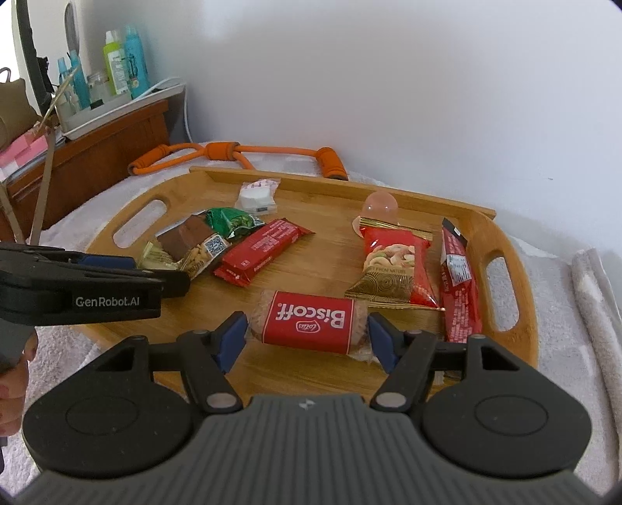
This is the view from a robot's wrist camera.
**Question:** For this image, determine the depth of the spot at pixel (376, 23). I need it in cm.
**Answer:** 27.2 centimetres

**Question:** For this image, determine the depth of the spot at pixel (60, 208). I need it in cm.
**Answer:** 40.4 centimetres

**Question:** For this image, determine the depth of the spot at pixel (460, 192). I need it in cm.
**Answer:** 33.6 centimetres

**Question:** For this image, determine the depth of the spot at pixel (243, 119). I need it in cm.
**Answer:** 51.3 centimetres

**Question:** For this image, determine the depth of the spot at pixel (357, 141). I need it in cm.
**Answer:** 39.7 centimetres

**Question:** For this image, determine the depth of the spot at pixel (156, 251). I need it in cm.
**Answer:** 22.2 centimetres

